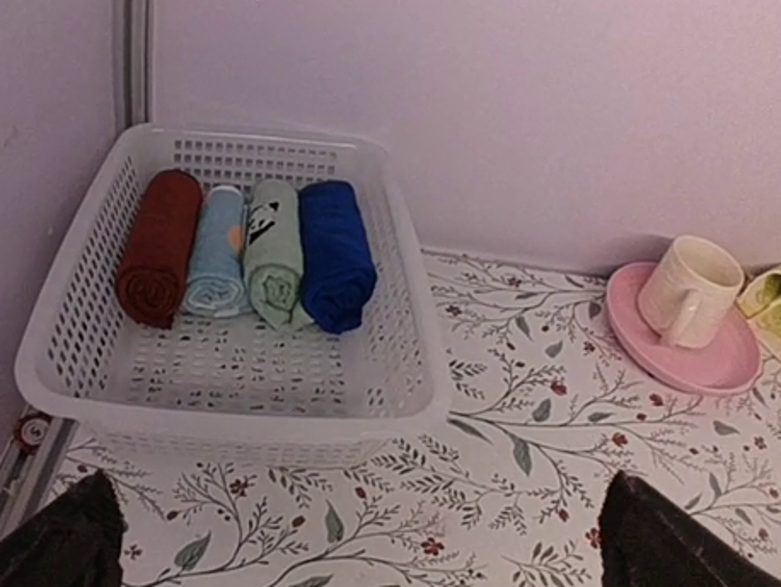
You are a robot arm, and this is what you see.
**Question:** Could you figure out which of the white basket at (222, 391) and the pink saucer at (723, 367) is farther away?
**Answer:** the pink saucer

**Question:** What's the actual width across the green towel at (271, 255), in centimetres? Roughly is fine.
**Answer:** 5 cm

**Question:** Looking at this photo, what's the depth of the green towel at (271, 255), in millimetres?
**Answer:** 471 mm

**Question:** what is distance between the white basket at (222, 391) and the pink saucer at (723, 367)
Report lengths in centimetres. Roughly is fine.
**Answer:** 51 cm

